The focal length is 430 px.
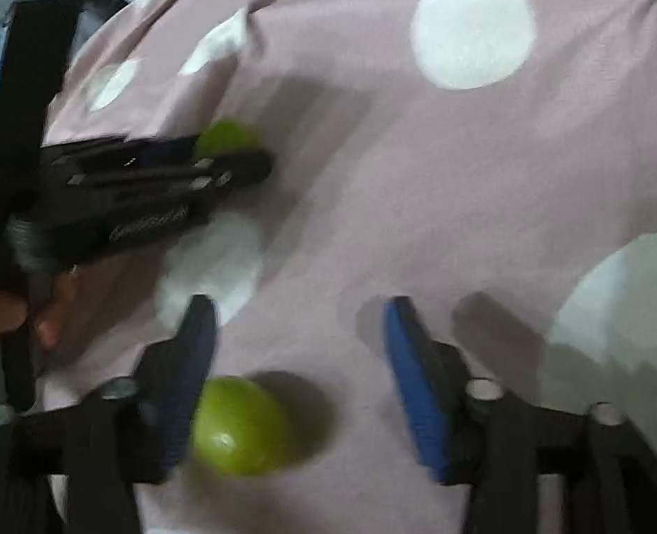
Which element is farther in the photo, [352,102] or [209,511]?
[352,102]

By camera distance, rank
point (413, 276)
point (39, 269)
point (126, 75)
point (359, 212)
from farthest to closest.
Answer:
1. point (126, 75)
2. point (359, 212)
3. point (413, 276)
4. point (39, 269)

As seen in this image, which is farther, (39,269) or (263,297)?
(263,297)

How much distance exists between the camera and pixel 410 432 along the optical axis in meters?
0.145

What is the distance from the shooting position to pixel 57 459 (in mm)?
67

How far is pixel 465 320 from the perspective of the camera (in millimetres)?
152

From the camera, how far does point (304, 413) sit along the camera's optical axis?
0.550 ft

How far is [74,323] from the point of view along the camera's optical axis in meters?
0.224

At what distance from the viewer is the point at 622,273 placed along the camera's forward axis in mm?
114

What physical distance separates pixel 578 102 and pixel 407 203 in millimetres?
92

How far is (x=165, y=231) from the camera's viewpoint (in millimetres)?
164

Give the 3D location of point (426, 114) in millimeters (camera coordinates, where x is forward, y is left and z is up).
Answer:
(205, -51, 76)

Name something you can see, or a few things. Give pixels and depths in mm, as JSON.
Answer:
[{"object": "fruit", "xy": [223, 137], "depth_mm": 229}]

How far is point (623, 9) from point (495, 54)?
0.075 metres

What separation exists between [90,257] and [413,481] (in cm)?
14.0

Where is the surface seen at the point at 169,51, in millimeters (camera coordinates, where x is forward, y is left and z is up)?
(368, 158, 210)

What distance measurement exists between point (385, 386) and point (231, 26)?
0.260 meters

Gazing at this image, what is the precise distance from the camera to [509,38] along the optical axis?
0.608ft
